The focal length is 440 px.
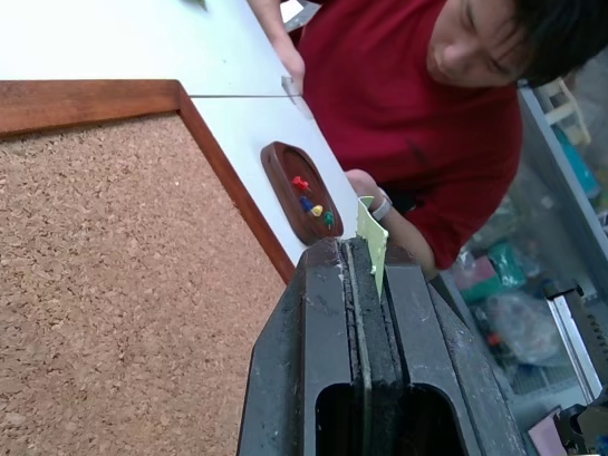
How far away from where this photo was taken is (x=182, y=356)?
0.16 meters

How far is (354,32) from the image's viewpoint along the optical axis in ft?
2.39

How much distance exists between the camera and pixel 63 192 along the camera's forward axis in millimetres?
148

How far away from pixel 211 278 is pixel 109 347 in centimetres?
6.6

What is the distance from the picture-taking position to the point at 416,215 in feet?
2.72

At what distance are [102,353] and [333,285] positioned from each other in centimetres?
9.3

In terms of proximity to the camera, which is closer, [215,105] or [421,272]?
[421,272]

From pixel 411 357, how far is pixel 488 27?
0.58 meters

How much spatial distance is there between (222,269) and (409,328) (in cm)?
15.4

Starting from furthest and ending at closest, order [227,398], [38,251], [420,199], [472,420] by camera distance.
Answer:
1. [420,199]
2. [227,398]
3. [38,251]
4. [472,420]

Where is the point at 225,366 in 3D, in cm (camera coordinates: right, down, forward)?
(-3.1, 5.6, 17.8)

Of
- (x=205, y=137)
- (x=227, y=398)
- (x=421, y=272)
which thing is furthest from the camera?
(x=205, y=137)

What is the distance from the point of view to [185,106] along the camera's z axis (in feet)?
0.83

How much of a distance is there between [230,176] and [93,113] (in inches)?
3.72

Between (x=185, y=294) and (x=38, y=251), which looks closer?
(x=38, y=251)

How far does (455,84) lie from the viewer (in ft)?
2.26

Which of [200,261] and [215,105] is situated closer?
[200,261]

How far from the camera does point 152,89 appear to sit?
22.9cm

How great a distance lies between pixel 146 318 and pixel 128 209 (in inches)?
1.77

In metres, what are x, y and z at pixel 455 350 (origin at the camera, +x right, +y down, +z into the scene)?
(0.022, 0.018, 0.065)

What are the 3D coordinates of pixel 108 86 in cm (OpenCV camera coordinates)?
(-8.7, -6.3, 19.5)

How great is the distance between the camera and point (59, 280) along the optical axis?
0.434 feet

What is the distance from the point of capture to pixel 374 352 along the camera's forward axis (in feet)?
0.21
